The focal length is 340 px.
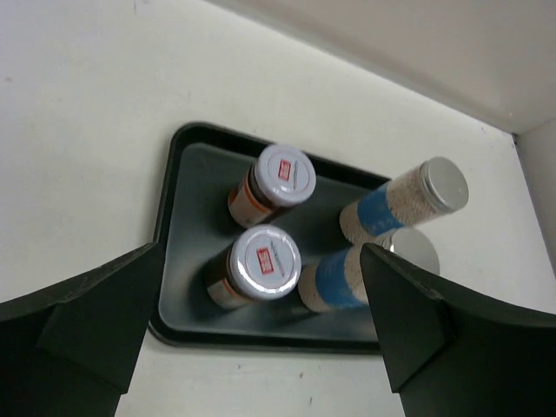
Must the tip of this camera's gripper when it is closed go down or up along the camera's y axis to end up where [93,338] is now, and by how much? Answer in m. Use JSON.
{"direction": "down", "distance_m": 0.018}

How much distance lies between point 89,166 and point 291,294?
0.252m

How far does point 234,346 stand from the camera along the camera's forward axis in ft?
1.063

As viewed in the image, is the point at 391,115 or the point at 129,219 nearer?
the point at 129,219

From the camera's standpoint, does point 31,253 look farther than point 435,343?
Yes

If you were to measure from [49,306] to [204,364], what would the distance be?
0.891ft

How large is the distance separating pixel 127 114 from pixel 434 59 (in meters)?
0.533

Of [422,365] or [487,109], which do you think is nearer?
[422,365]

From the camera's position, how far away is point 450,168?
34.6 centimetres

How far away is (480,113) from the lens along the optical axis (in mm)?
716

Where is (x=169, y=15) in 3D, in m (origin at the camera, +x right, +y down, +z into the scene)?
(-0.135, -0.263, 0.446)

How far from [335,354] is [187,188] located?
0.801 feet

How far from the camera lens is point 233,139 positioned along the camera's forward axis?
401 mm

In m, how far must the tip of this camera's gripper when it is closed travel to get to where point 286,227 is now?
0.264

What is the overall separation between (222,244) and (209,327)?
87 mm

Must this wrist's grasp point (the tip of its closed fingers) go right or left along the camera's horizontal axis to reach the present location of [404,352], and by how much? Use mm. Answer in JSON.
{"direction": "right", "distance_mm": 46}

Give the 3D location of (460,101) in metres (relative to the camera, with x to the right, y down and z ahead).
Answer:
(0.387, -0.230, 0.689)

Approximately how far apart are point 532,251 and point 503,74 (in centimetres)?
33.9

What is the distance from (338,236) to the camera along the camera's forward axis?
17.47 inches

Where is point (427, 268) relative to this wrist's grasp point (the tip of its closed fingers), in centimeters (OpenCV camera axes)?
(13.6, 2.9, 13.3)

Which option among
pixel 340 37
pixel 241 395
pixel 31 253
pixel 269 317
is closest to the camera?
pixel 31 253

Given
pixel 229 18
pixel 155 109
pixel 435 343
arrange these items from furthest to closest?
pixel 229 18, pixel 155 109, pixel 435 343

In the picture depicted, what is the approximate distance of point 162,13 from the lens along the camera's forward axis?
0.441 meters

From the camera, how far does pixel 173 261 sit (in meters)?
0.340

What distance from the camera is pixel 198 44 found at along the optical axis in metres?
0.450

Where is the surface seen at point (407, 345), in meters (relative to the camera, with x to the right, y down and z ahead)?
(0.041, 0.040, 0.101)

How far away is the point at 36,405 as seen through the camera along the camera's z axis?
0.242 feet
